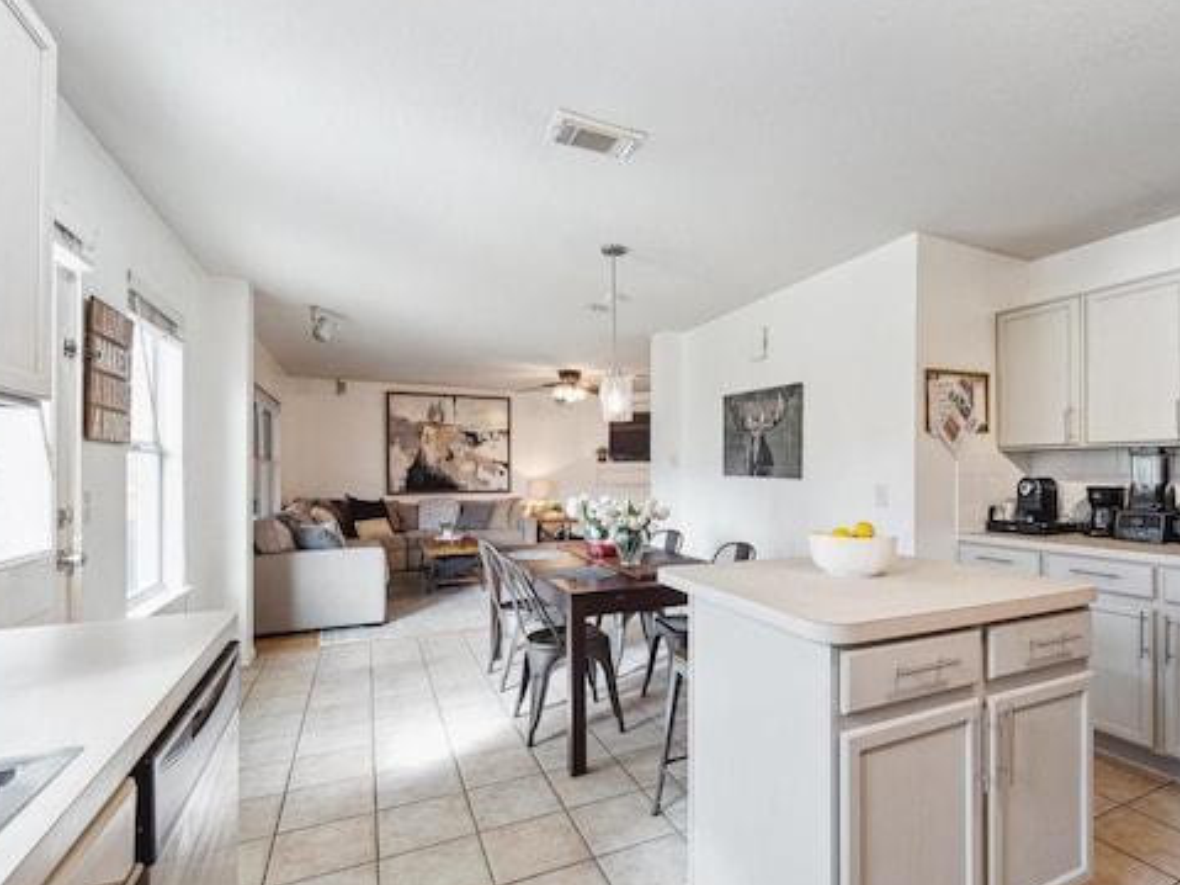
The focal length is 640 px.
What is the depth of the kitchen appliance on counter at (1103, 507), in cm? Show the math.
Endpoints: (1105, 484), (1105, 536)
Real size ~ 24.7 cm
Apparent size = 536 - 484 = 52 px
Depth = focal length * real size / apparent size = 640 * 24.7 / 52 = 304.0 cm
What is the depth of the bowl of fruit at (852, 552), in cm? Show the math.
Endpoints: (809, 548), (895, 548)
Real size ~ 24.6 cm
Apparent size = 895 - 809 = 86 px
Depth = focal length * real size / apparent size = 640 * 24.6 / 86 = 183.1 cm
